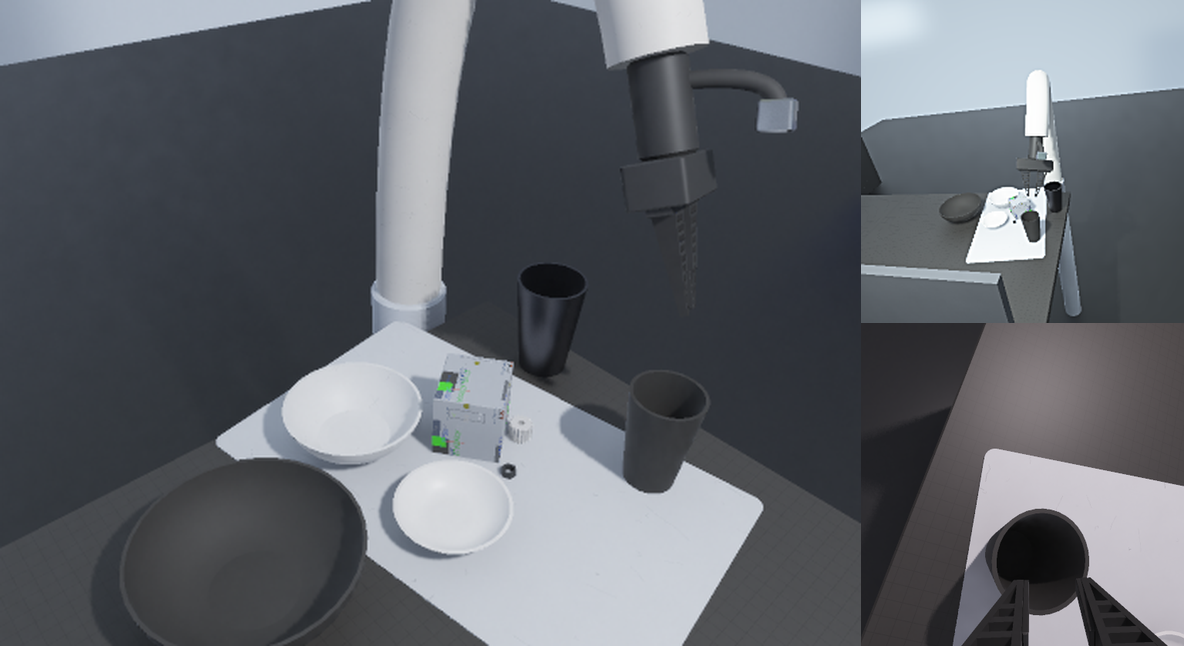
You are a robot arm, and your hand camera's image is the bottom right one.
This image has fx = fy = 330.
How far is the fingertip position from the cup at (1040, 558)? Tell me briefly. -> 15.2 centimeters in a straight line.
